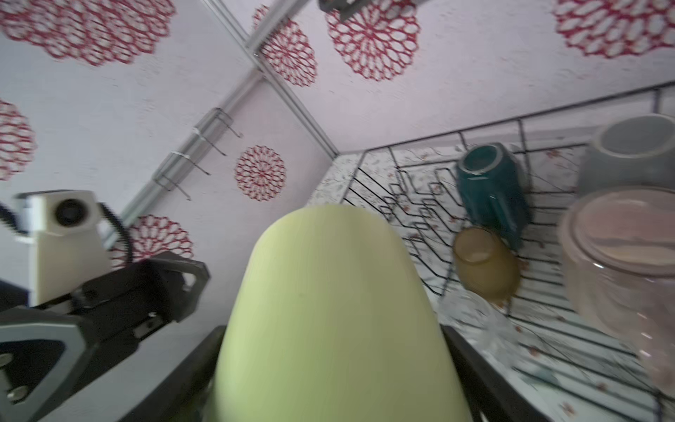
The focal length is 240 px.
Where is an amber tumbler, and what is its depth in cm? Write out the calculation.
Location: (486, 264)
Edge pixels: (462, 282), (506, 247)
Size in pixels = √((506 − 462)² + (282 − 247)²) = 56 px
Real size ≈ 6.3 cm
Depth = focal length × real size / size in pixels = 240 × 6.3 / 56 = 27.0 cm
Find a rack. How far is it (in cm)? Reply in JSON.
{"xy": [580, 366], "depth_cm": 24.7}
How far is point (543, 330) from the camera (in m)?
0.279
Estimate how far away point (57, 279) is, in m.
0.167
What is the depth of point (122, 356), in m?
0.179
